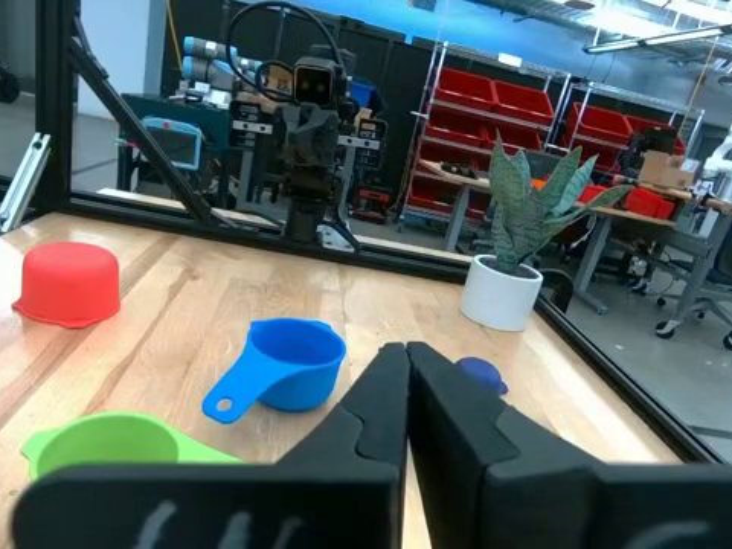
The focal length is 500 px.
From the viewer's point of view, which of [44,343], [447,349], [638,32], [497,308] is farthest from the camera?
[638,32]

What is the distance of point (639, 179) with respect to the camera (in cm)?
343.6

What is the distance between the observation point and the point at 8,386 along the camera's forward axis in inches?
13.29

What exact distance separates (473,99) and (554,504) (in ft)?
12.685

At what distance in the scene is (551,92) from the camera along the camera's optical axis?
3.884 metres

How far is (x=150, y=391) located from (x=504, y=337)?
424mm

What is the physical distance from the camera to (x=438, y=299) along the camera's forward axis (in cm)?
70.5

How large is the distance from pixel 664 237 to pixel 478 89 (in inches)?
64.29

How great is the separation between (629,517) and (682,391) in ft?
10.198

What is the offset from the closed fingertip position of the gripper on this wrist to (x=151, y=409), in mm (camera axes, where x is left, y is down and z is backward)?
(164, 79, -243)

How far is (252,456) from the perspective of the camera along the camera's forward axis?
331 mm

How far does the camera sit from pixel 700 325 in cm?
377.2

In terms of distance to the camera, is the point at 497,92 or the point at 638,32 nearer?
the point at 497,92

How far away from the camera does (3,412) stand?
0.314 metres

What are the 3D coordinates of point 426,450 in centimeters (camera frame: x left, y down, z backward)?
(-1.0, 3.0, -8.4)

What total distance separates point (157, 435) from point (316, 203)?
1.621 ft

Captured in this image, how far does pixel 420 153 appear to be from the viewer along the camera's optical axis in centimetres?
368.9

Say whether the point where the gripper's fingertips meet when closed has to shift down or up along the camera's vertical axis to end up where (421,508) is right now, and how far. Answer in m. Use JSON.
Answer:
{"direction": "down", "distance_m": 0.135}

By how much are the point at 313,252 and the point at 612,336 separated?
2945 millimetres

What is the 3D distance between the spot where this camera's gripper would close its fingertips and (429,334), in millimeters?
483

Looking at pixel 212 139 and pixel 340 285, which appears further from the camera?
pixel 212 139

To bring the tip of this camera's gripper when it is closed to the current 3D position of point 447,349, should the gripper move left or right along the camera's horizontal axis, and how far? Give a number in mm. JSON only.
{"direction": "right", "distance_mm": 83}

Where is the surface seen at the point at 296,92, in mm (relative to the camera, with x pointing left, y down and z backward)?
(81, -211, -569)

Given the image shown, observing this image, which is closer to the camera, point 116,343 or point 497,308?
point 116,343

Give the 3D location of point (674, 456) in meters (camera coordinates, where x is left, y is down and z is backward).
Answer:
(-0.280, 0.166, -0.450)

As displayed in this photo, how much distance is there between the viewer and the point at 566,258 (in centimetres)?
382.8

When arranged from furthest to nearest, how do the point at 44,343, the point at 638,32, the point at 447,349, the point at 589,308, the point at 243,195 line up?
the point at 638,32
the point at 589,308
the point at 243,195
the point at 447,349
the point at 44,343
